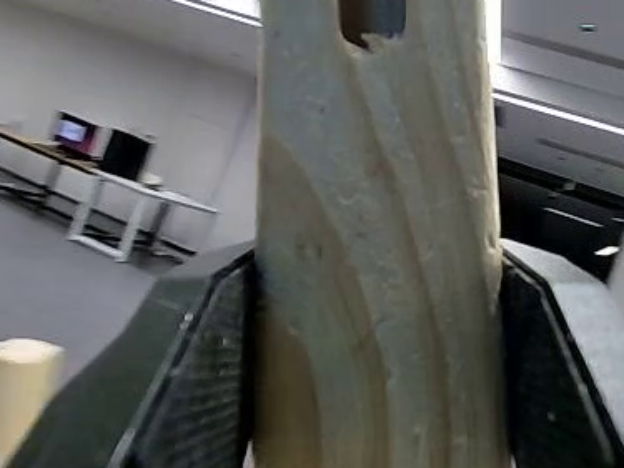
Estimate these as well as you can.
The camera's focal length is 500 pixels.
the spot at 267,55 range from camera ... 3.3 in
distance from the spot at 481,348 to the spot at 436,420 ... 0.5 in
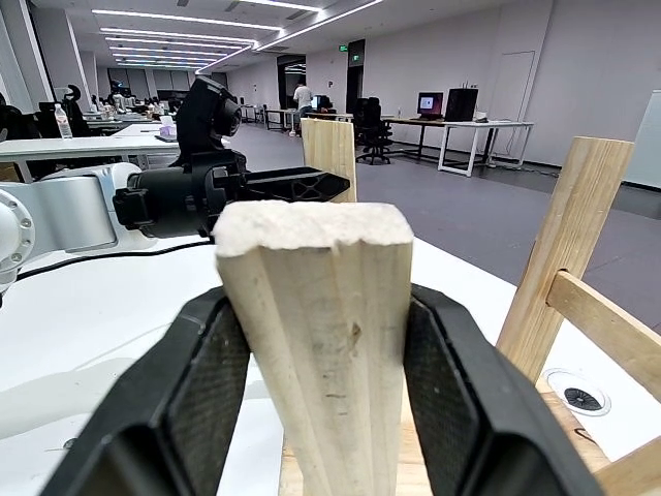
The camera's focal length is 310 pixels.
the spot at 441,305 range from camera ... 2.9 in
distance from the spot at 105,221 to the spot at 385,436 ... 8.5 in
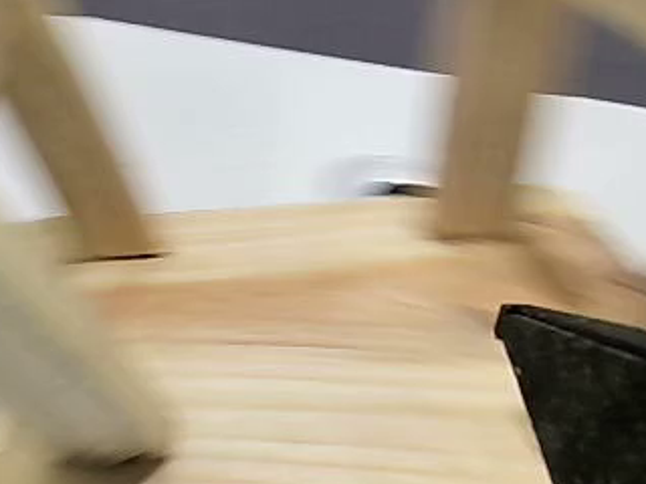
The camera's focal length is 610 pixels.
the spot at 267,398 range from camera ... 7.9 in
distance from the spot at 174,297 to the spot at 267,398 ... 2.5 in
